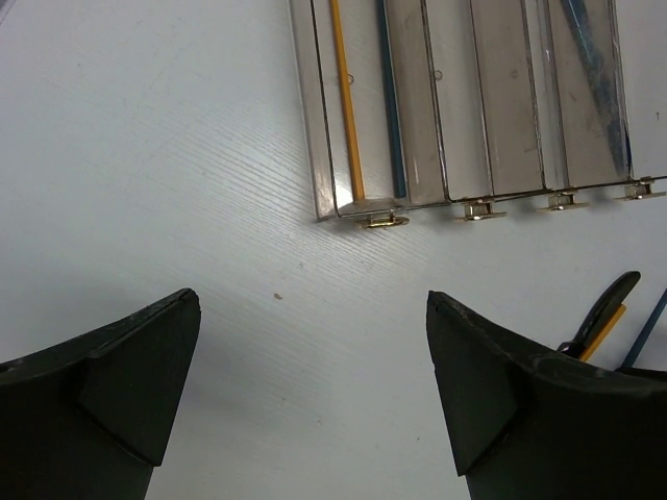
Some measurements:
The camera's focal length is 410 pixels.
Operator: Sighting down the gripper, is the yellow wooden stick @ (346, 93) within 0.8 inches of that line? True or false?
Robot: False.
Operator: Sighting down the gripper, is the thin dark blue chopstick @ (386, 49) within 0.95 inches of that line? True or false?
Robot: False.
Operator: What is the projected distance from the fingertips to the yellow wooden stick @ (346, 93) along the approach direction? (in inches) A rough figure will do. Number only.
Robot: 9
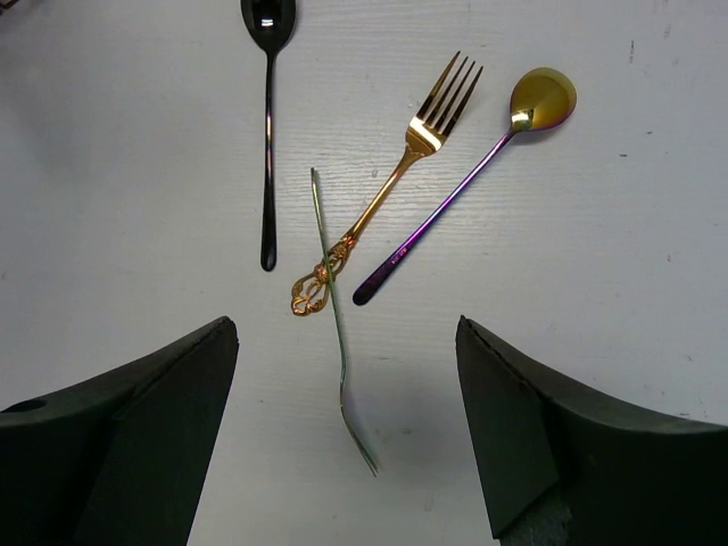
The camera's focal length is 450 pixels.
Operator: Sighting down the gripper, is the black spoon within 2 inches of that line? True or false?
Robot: False.
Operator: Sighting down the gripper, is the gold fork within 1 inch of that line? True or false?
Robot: False.
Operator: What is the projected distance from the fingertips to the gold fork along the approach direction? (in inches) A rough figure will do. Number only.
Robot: 7
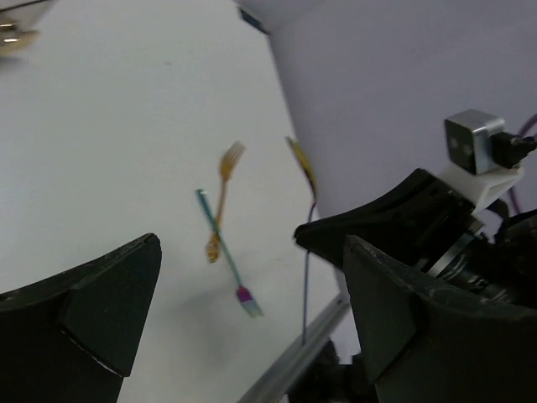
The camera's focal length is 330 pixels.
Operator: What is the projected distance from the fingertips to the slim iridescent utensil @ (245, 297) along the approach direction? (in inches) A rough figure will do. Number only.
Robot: 5
